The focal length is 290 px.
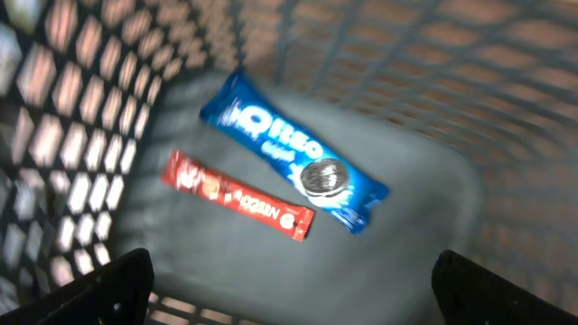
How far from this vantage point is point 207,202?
29.9cm

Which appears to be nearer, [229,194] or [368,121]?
[229,194]

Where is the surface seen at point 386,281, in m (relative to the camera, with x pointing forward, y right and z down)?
(0.308, 0.100, 0.125)

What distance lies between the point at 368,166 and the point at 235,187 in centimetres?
14.3

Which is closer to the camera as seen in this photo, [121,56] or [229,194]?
[121,56]

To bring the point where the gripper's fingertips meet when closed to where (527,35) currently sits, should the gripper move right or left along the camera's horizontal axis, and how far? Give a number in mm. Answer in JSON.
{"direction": "right", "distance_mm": 119}

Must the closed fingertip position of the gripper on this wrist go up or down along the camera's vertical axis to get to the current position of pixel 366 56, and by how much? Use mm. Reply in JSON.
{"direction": "up", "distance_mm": 108}

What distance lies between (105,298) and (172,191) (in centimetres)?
23.6

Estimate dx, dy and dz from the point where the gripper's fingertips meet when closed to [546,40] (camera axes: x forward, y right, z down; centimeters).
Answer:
(4.9, 12.8, -9.5)

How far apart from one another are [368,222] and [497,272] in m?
0.12

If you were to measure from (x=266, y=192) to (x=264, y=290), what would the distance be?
99 millimetres

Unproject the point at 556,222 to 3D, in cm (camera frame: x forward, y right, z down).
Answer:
(23.6, 21.6, 4.8)

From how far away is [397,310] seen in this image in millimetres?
306

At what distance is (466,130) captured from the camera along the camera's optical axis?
267 mm

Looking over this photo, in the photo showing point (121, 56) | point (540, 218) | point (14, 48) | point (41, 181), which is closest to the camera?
point (14, 48)

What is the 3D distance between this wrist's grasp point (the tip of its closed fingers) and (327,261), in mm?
224

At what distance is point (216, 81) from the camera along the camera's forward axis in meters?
0.30

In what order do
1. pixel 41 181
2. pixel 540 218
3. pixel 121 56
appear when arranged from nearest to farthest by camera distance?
1. pixel 41 181
2. pixel 121 56
3. pixel 540 218

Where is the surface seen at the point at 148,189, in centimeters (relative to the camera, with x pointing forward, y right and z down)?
(29.5, -14.4, 2.6)

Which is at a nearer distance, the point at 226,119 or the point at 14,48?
the point at 14,48

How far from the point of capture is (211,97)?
304 millimetres

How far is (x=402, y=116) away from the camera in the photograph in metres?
0.28

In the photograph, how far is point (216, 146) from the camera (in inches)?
11.96

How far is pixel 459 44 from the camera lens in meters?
0.17

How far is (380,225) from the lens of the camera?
312 mm

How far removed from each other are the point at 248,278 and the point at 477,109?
0.26m

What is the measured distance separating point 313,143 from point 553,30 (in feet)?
0.62
